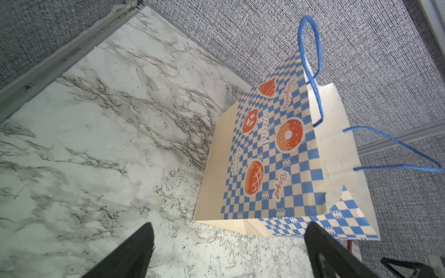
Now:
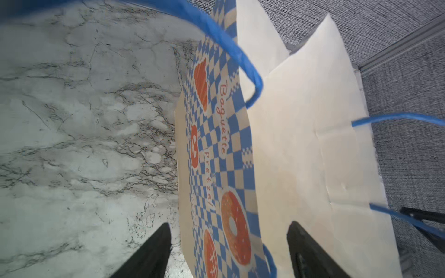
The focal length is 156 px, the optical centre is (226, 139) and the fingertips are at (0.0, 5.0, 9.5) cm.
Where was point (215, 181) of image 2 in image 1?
[272, 125]
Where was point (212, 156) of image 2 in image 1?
[273, 114]
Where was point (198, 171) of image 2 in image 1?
[254, 130]
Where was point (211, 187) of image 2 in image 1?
[266, 131]
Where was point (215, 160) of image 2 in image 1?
[276, 115]
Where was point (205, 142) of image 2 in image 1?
[266, 111]
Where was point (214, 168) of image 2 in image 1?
[274, 119]
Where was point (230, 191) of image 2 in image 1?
[289, 120]
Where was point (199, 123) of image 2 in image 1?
[262, 104]
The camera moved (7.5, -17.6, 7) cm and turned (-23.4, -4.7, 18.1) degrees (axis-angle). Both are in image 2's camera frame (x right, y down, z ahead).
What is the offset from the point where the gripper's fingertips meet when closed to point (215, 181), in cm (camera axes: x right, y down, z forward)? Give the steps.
Match in image 1: (272, 125)
Lens distortion: small
With the camera's turn undone = (272, 125) rotated by (23.4, 4.7, -18.1) degrees = (275, 34)
Disparity in y = 34 - 181 = -147 px
Pixels from centre = 34 - 139 = -105 px
Depth = (focal length × move down - pixels from centre × move ahead) / disparity = (156 × (-17.6) - (-105) × 7) / (-147) = (-2745.6 - (-735)) / (-147) = -2010.6 / (-147) = 13.7 cm
Right of the camera ≈ -1.0 cm
Down from the camera ≈ 3.4 cm
From the fingertips = (right, down, depth) - fingertips = (-1.0, 3.4, 13.7) - (0.0, 5.0, 9.5) = (-1.0, -1.6, 4.2) cm
Between the fingers? no
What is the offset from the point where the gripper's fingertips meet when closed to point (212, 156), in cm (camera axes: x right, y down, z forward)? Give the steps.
Match in image 1: (273, 114)
Lens distortion: small
With the camera's turn undone = (273, 114) rotated by (23.4, 4.7, -18.1) degrees = (274, 18)
Disparity in y = 18 - 156 = -138 px
Pixels from centre = 18 - 139 = -121 px
Depth = (focal length × move down - pixels from centre × move ahead) / disparity = (156 × (-17.6) - (-121) × 7) / (-138) = (-2745.6 - (-847)) / (-138) = -1898.6 / (-138) = 13.8 cm
Right of the camera = (x - centre x) × depth / focal length = (212 - 226) × 13.8 / 156 = -1.2 cm
Down from the camera = (y - centre y) × depth / focal length = (156 - 139) × 13.8 / 156 = 1.5 cm
From the fingertips = (right, down, depth) - fingertips = (-1.2, 1.5, 13.8) - (0.0, 5.0, 9.5) = (-1.2, -3.5, 4.3) cm
Between the fingers? no
